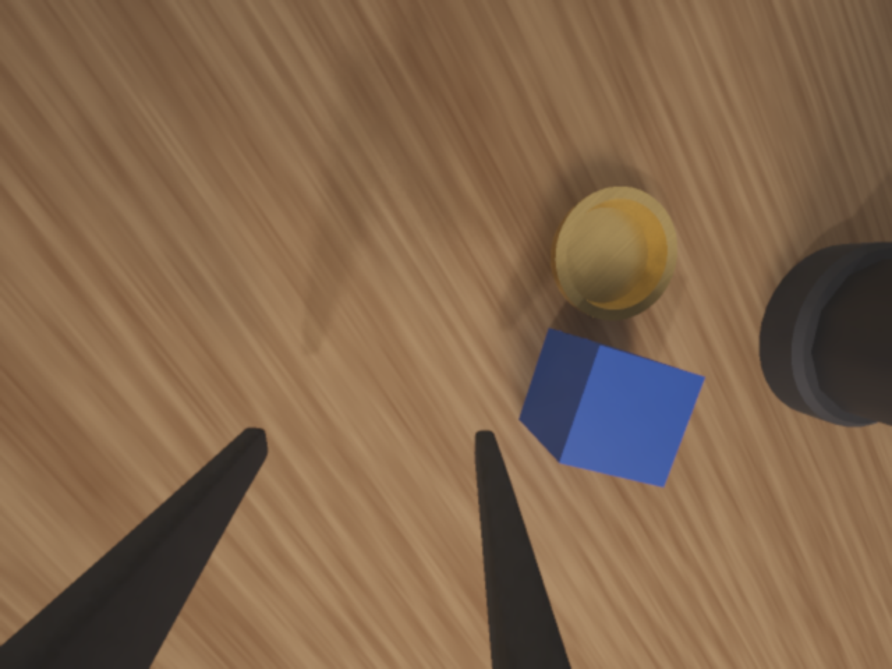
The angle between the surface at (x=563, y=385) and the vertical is 0°.
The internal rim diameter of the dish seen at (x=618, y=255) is 5 cm.
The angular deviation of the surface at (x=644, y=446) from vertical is 90°.
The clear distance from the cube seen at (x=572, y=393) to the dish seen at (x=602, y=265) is 1 cm.
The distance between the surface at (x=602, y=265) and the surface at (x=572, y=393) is 7 cm.
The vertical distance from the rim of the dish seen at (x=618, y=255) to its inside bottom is 1 cm.
